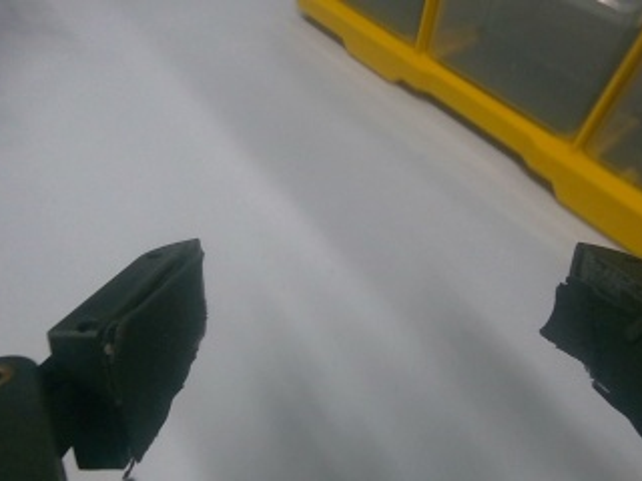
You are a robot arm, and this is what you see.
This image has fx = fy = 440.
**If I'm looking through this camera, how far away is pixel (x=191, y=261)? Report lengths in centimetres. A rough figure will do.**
9 centimetres

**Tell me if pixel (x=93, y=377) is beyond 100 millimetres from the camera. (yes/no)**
no

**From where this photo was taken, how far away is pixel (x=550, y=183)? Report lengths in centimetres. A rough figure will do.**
25 centimetres

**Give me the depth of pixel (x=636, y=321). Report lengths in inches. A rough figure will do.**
3 inches

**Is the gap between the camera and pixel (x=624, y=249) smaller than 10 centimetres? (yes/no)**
no

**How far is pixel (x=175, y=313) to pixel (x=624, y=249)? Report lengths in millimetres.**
229 millimetres

